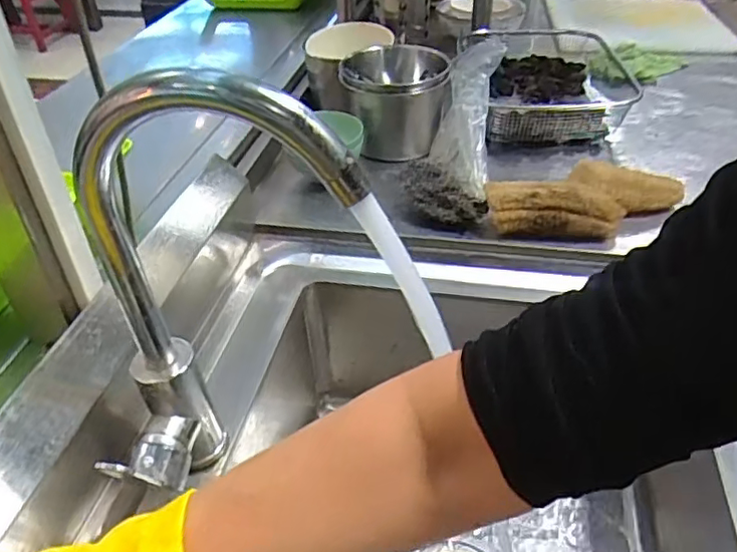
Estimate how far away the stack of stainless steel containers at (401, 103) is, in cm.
93.4
